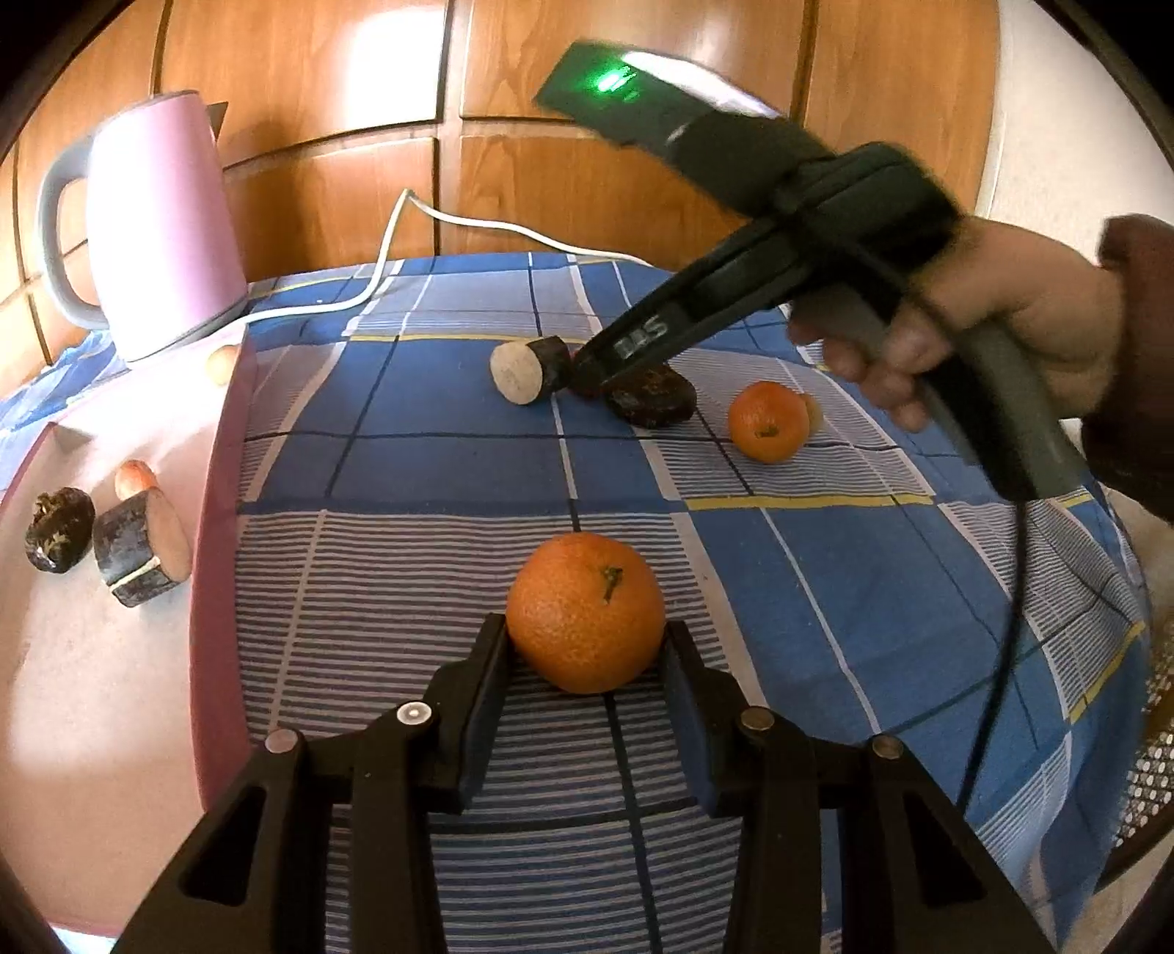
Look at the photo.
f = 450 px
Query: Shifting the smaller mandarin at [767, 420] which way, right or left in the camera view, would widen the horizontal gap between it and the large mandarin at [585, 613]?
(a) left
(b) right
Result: b
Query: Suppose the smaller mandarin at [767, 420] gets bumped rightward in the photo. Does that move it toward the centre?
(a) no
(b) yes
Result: a
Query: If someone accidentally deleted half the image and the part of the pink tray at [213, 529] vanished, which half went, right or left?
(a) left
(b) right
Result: a
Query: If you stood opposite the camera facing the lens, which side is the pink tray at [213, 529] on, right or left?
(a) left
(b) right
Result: b
